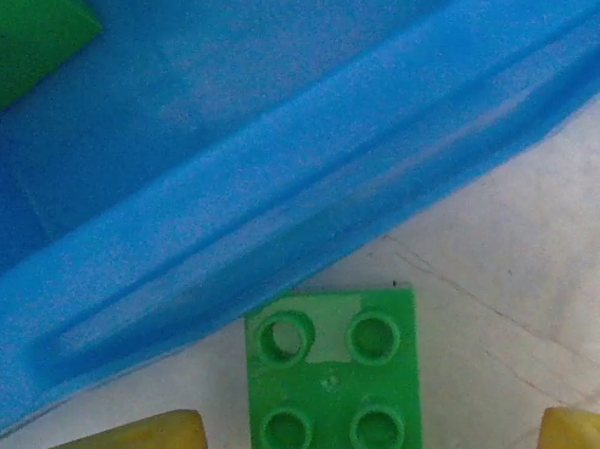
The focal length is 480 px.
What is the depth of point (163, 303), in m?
0.054
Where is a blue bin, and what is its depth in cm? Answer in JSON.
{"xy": [194, 142], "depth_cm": 10.6}
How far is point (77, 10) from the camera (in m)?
0.098
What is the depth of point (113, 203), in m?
0.107
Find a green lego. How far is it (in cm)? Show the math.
Location: (331, 357)
Edge pixels: (251, 425), (420, 416)
Span in pixels = √((420 - 251)² + (425 - 416)²) = 169 px
True span ≈ 3.0 cm
Distance = focal length · true span / span in pixels = 480 · 3.0 / 169 = 8.5 cm
